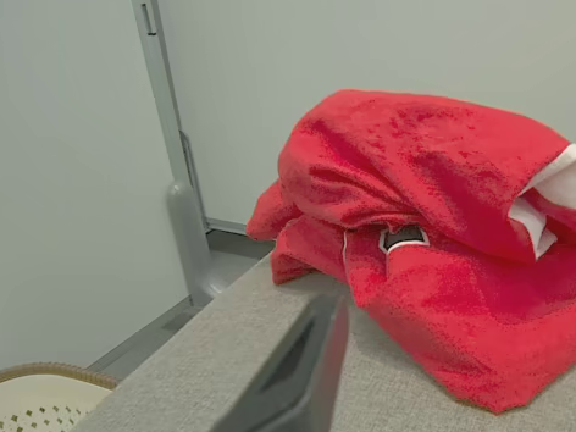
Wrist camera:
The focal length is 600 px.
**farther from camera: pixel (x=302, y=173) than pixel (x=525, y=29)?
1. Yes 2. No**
2

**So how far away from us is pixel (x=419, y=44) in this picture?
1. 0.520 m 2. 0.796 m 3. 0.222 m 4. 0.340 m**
2

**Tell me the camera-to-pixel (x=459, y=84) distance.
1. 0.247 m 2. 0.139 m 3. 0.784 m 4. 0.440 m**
3

